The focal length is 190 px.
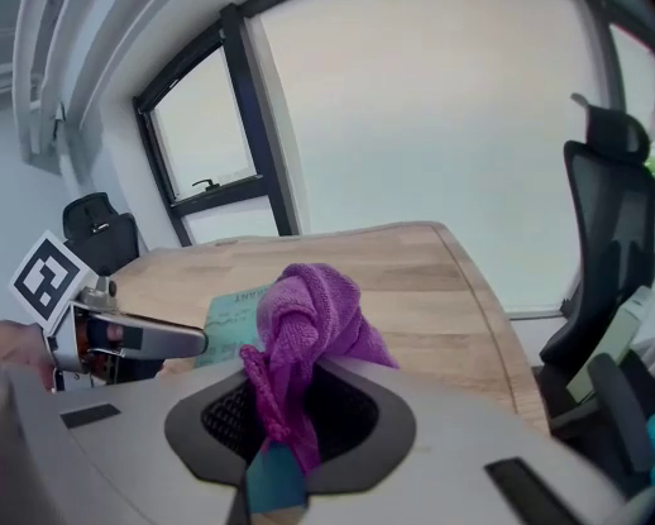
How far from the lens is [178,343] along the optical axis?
5.08 inches

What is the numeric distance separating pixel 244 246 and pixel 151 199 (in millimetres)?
1043

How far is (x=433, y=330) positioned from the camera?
20.8 cm

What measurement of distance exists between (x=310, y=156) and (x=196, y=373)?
89.9 cm

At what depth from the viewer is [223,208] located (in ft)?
3.205

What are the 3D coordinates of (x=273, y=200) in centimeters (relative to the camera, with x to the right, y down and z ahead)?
(-24.6, -29.0, 83.7)

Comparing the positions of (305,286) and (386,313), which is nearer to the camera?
(305,286)

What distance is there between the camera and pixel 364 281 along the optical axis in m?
0.313

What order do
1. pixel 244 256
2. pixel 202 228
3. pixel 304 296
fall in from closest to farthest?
pixel 304 296 < pixel 244 256 < pixel 202 228

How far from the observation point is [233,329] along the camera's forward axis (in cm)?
19.1

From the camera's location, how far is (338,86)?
0.609m

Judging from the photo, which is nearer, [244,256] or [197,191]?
[244,256]

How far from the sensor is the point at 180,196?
42.12 inches

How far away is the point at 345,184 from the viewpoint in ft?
2.693

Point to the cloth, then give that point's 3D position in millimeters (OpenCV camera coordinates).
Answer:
(304, 309), at (-11, 22, 88)

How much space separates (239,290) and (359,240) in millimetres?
291

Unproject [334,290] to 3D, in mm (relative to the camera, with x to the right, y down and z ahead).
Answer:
(4, 15, 99)

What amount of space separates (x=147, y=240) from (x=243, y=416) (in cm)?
145.1
